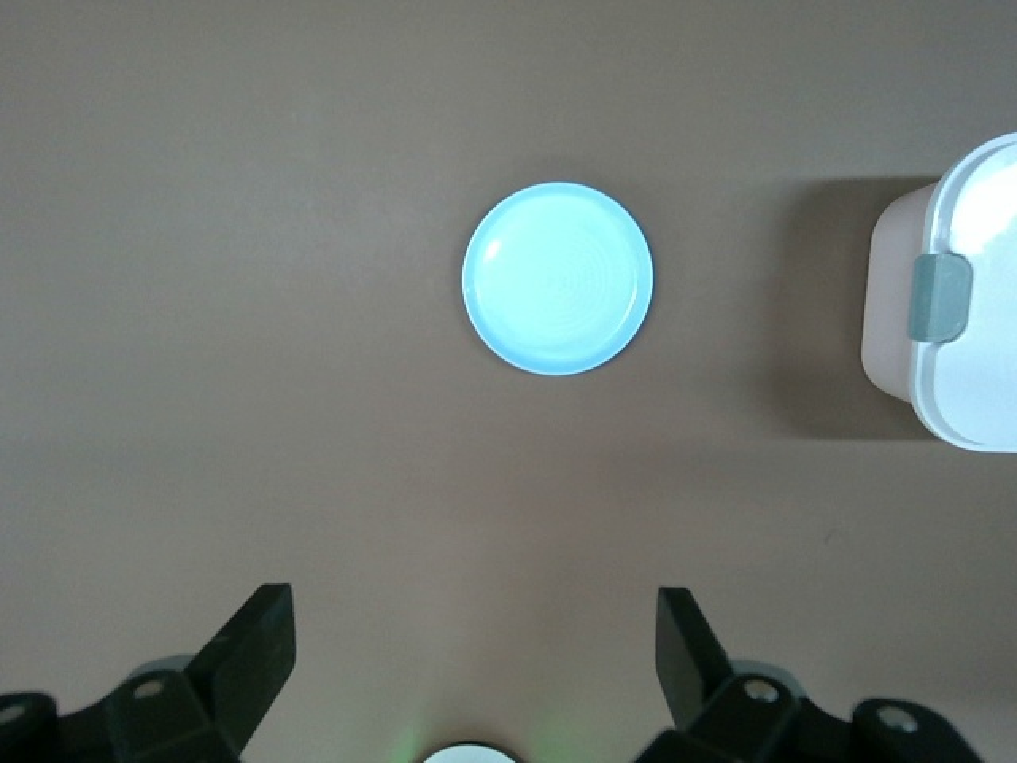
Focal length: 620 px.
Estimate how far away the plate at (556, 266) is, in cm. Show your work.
True size ≈ 18.4 cm
Edges: (557, 183), (557, 374)
Size in pixels = 374 - 183 = 191 px
Distance from the camera = focal length · true size / size in pixels = 620 · 18.4 / 191 = 59.7 cm
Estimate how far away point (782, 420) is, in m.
0.631
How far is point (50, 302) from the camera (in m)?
0.645
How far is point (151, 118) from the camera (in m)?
0.609
